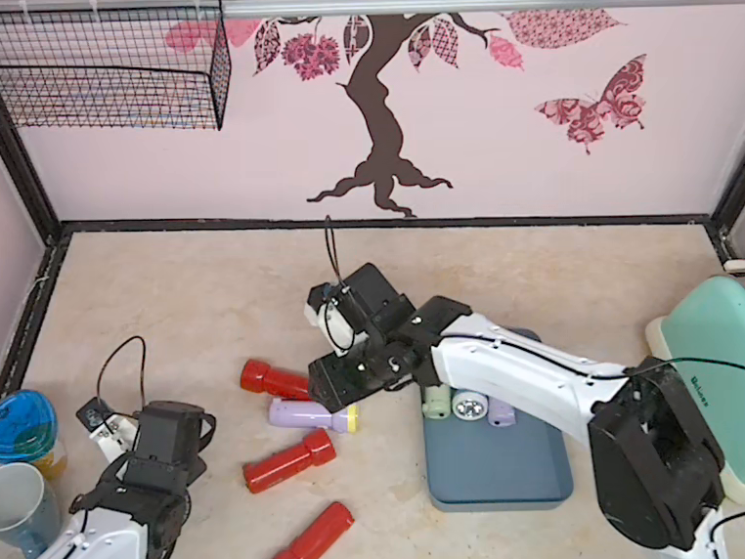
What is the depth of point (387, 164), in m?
1.203
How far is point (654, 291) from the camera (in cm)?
116.9
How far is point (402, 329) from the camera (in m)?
0.707
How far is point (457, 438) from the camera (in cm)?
97.3
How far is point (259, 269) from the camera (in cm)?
117.6
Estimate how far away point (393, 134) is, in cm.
116.0
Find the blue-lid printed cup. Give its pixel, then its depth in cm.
(20, 425), 87.9 cm
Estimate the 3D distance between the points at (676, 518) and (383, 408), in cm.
50.0
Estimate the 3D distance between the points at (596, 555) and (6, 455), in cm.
73.4
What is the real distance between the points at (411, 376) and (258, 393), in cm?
37.1
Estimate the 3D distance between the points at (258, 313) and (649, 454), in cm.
69.9
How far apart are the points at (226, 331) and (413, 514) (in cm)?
40.3
